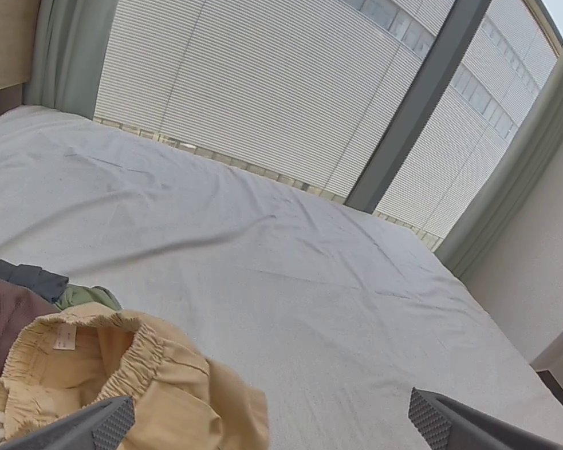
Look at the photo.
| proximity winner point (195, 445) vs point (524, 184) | Point (195, 445). |
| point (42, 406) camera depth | 0.17 m. |
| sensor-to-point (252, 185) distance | 1.09 m. |
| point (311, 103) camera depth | 1.30 m. |
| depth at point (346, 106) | 1.36 m. |
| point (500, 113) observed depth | 1.48 m. |
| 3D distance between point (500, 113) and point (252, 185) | 1.54 m. |
